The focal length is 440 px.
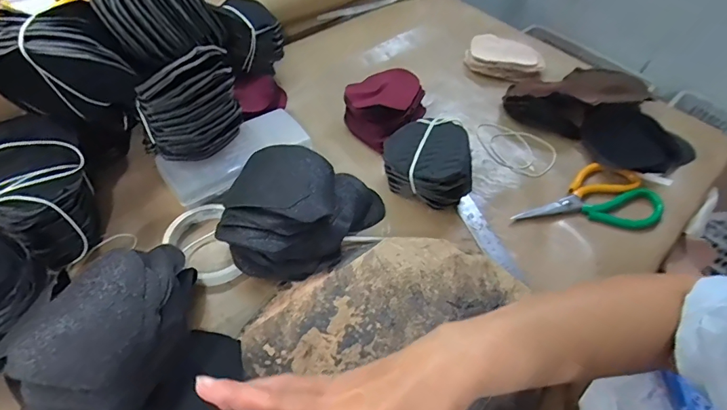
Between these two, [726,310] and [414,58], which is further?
[414,58]

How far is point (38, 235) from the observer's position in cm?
40.0

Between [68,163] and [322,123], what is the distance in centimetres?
29.6

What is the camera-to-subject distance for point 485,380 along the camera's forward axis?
0.931ft

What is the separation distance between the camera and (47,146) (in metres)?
0.407

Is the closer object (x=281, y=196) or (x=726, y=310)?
(x=726, y=310)

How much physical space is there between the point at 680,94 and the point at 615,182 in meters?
0.805

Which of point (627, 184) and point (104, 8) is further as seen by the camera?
point (627, 184)

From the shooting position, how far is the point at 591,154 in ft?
1.877

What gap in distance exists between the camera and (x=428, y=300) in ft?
1.390

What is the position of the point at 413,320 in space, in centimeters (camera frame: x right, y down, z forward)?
(4.7, 10.8, 40.9)

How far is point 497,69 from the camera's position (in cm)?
65.0

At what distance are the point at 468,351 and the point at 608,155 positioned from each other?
0.411 m

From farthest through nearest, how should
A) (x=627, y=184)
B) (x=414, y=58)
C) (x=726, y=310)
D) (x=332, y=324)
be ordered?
(x=414, y=58)
(x=627, y=184)
(x=332, y=324)
(x=726, y=310)

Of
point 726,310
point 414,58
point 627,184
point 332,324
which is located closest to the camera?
point 726,310

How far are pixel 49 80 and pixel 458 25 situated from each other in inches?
21.92

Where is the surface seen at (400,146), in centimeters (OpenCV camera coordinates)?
(4.2, -6.5, 49.2)

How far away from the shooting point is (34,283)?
0.380 meters

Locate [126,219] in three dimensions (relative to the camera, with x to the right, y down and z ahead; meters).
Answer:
(-0.253, 0.016, 0.465)

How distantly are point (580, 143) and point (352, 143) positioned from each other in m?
0.306

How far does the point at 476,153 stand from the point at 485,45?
0.242 m

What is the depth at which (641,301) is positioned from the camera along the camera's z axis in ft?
1.089

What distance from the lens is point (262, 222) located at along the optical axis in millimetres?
404
